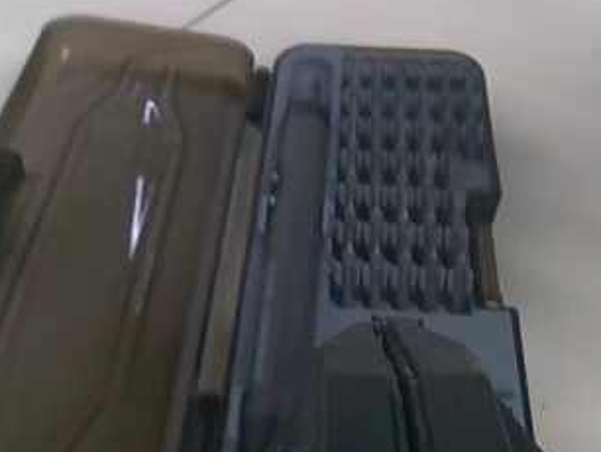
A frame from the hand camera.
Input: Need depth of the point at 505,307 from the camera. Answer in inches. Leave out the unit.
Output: 9
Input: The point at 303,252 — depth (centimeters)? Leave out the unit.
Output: 24
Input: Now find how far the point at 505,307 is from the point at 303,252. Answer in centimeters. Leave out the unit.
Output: 7
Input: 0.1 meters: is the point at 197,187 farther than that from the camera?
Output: Yes.
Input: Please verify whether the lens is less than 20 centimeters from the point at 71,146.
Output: No.
